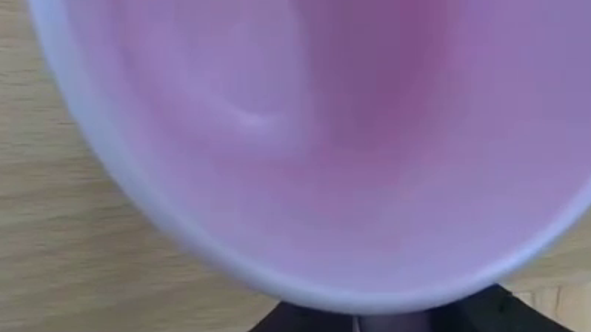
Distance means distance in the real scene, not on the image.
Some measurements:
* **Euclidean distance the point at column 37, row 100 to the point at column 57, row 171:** 2.0 cm
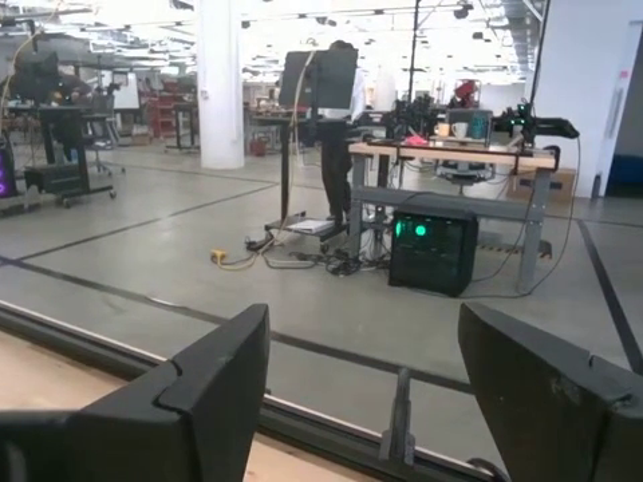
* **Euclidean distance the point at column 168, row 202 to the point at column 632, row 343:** 401.1 cm
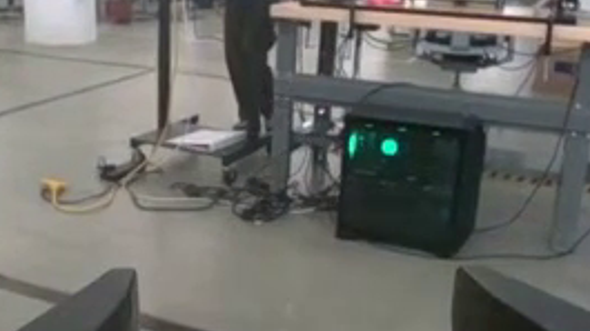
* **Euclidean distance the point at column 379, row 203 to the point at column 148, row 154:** 127.9 cm
